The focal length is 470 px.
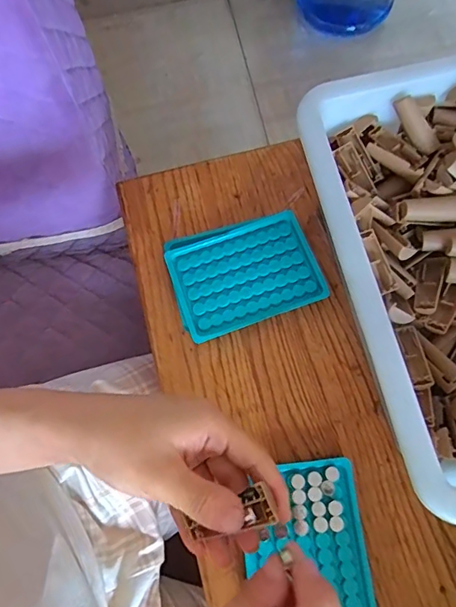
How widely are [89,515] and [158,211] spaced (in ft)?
0.95

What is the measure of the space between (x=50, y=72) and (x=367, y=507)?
440 millimetres

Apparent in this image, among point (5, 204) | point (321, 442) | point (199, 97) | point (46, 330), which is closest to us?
point (321, 442)

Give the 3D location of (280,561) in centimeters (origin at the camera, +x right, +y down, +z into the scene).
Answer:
(2.6, 12.8, 23.5)

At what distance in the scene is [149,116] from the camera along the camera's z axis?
1128 millimetres

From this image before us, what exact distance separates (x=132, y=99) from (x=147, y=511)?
3.221 feet

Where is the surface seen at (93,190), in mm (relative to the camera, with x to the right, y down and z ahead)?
(-144, -121, 507)

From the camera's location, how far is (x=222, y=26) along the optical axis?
1.17 m

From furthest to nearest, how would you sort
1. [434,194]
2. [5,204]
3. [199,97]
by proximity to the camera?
[199,97]
[5,204]
[434,194]

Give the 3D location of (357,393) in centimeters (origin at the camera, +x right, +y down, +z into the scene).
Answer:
(11.5, 8.0, 41.8)

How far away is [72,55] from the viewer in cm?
43.9

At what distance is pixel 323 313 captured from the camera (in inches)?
17.37

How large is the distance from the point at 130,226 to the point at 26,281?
170 mm

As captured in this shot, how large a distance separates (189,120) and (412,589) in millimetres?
1039

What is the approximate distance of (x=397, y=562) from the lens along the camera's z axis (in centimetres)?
38.1

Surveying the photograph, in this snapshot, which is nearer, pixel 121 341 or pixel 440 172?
pixel 440 172

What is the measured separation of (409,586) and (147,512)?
0.737ft

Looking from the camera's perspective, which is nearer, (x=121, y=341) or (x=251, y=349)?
(x=251, y=349)

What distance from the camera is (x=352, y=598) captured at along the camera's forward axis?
14.33 inches

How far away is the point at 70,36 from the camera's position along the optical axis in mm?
445

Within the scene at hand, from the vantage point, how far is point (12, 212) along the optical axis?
0.50 m

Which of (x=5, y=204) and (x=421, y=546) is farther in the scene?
(x=5, y=204)

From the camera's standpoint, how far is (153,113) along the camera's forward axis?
113.1 centimetres
